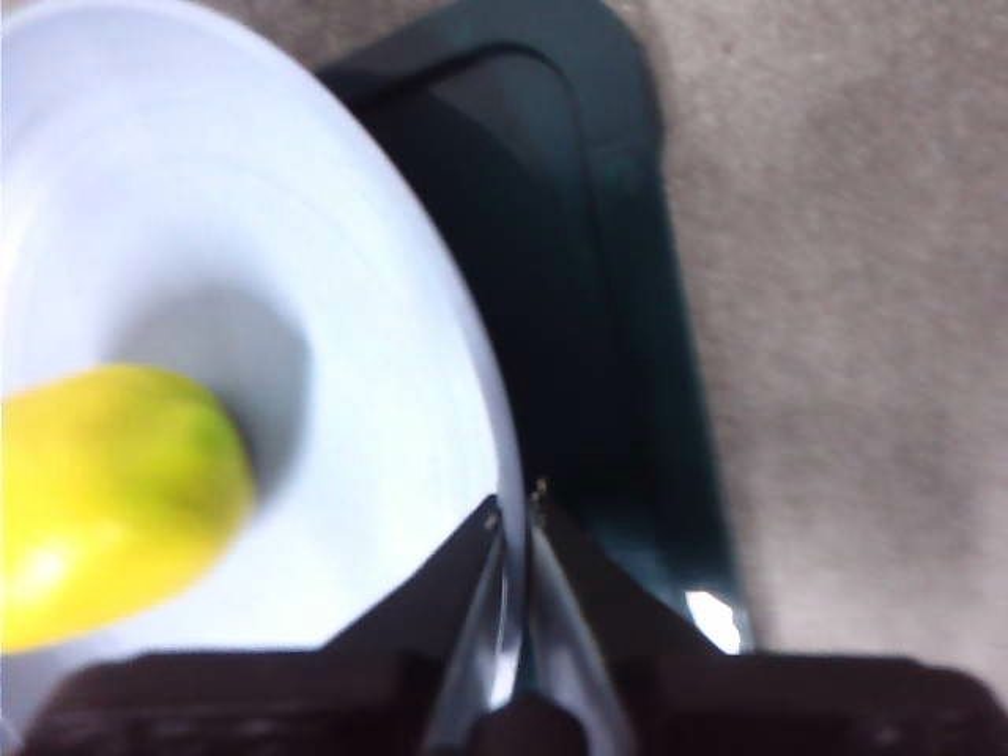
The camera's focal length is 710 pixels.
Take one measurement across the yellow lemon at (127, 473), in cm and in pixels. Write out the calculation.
True size: about 5.0 cm
Opposite edges: (127, 366), (127, 618)
Size in the image = 618 - 366 = 252 px
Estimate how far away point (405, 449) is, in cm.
14.9
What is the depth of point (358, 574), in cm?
15.9
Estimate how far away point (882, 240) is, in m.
0.11
